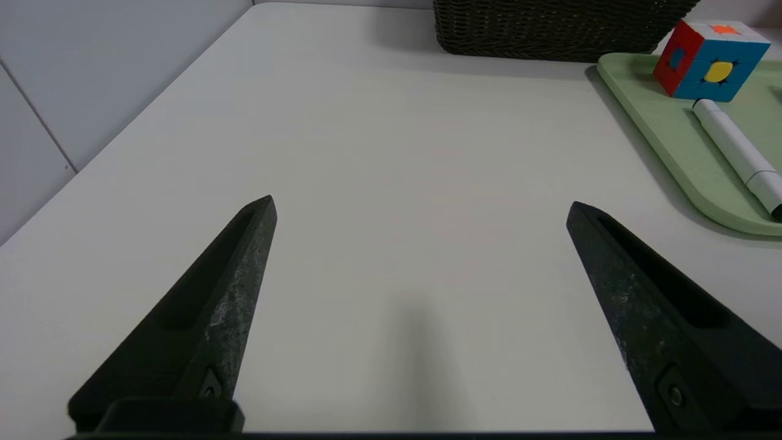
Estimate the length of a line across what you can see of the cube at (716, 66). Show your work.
Physical span: about 7.6 cm
Opposite edges: (671, 36), (742, 83)
Span in pixels = sqrt((742 - 671)^2 + (83 - 36)^2) = 85 px
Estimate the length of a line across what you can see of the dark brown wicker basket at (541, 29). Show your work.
Physical span: about 23.6 cm
Opposite edges: (436, 31), (669, 31)
Span in pixels = 669 - 436 = 233 px
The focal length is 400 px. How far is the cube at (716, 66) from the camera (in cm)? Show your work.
Depth = focal length * physical span / span in pixels = 400 * 7.6 / 85 = 35.8 cm
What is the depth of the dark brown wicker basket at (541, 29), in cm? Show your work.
Depth = focal length * physical span / span in pixels = 400 * 23.6 / 233 = 40.5 cm
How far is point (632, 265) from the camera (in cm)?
9.1
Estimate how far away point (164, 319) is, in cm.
7.5
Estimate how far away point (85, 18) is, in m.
0.281
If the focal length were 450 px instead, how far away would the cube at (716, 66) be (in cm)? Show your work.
Depth = focal length * physical span / span in pixels = 450 * 7.6 / 85 = 40.2 cm
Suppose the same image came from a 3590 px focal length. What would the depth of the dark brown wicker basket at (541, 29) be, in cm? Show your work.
Depth = focal length * physical span / span in pixels = 3590 * 23.6 / 233 = 363.6 cm
